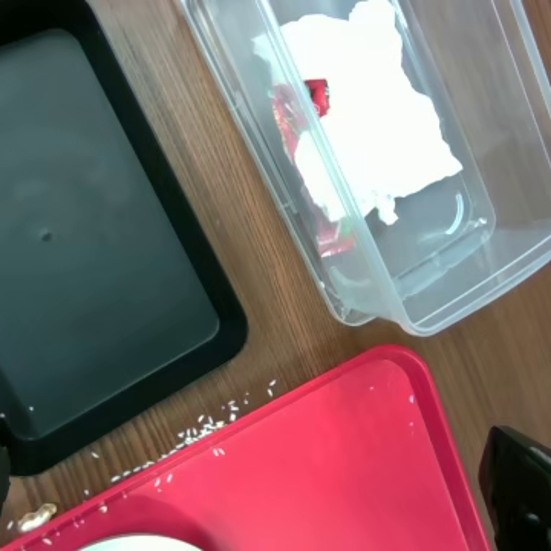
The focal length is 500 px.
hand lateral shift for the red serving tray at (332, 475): 7 cm to the right.
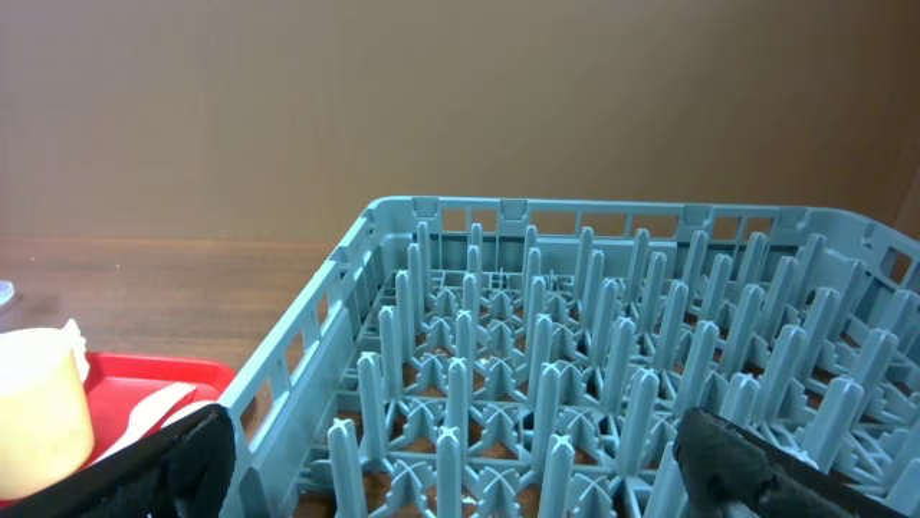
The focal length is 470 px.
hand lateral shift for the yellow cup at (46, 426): 25 cm to the left.
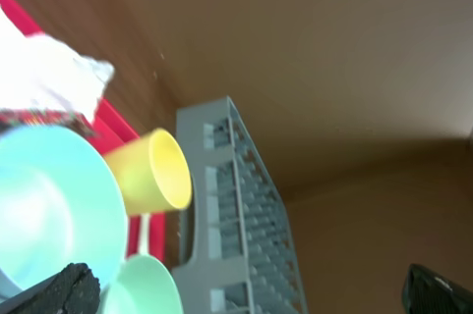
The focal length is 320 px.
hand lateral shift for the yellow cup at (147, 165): 8 cm to the left.
